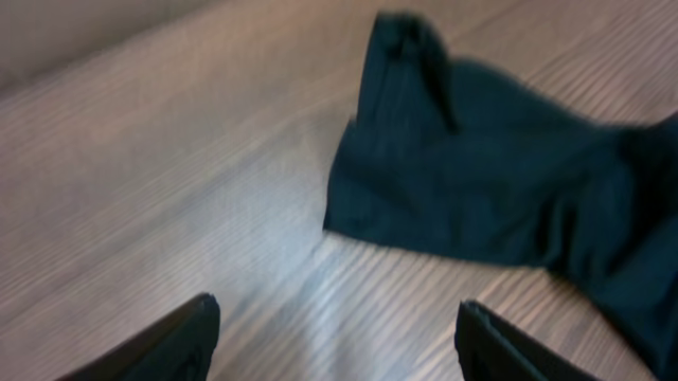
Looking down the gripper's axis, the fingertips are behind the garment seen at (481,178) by 19.8 cm.
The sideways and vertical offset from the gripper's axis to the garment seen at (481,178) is 12.1 cm to the right and 4.7 cm down.
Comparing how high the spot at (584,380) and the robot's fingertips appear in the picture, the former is lower.
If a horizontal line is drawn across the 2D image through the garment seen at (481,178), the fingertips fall below it.
